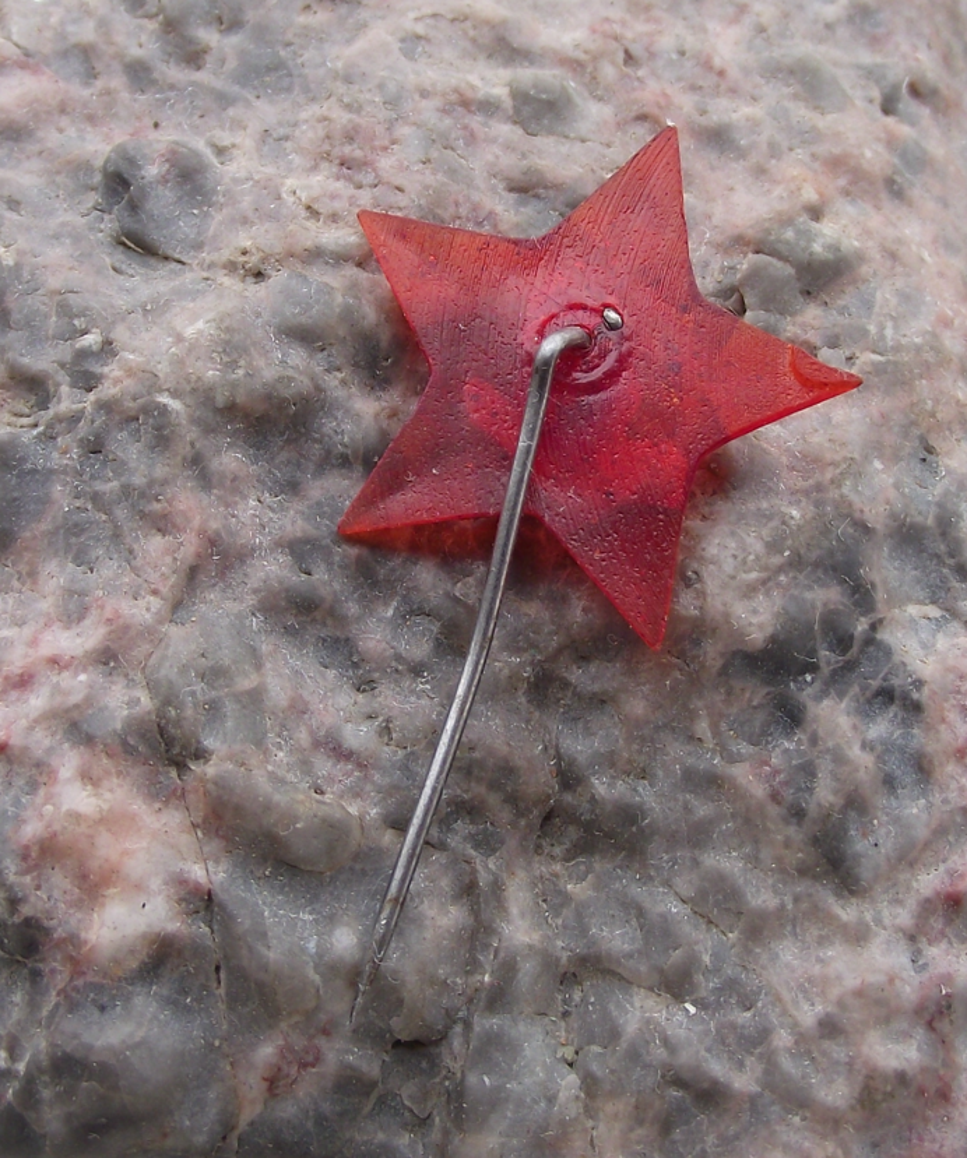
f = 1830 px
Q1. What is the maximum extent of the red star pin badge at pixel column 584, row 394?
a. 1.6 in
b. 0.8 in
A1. a.

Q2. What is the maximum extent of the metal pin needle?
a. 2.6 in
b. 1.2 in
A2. b.

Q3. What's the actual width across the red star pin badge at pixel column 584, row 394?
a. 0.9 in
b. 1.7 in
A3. a.

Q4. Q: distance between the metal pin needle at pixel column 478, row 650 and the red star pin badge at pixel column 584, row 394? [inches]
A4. 0.5 in

